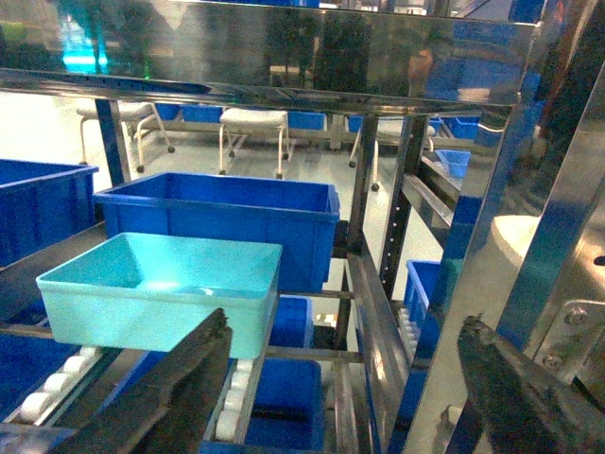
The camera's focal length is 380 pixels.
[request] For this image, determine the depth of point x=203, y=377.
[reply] 81 mm
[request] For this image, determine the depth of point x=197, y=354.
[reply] 80 mm
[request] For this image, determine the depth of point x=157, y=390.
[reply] 70 mm
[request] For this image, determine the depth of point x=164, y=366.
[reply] 77 mm
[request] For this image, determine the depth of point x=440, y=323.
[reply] 270 mm
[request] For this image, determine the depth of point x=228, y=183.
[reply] 1047 mm
